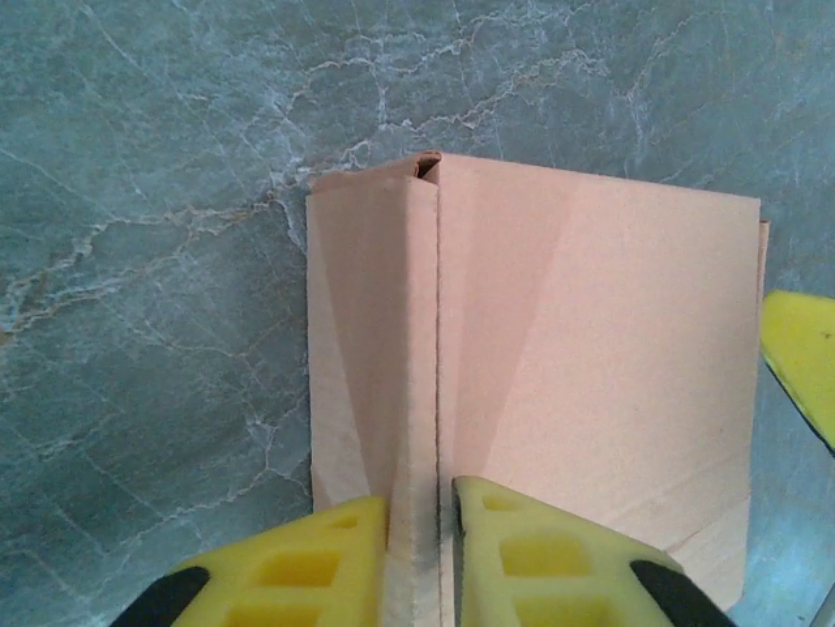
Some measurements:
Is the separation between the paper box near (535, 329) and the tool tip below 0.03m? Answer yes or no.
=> No.
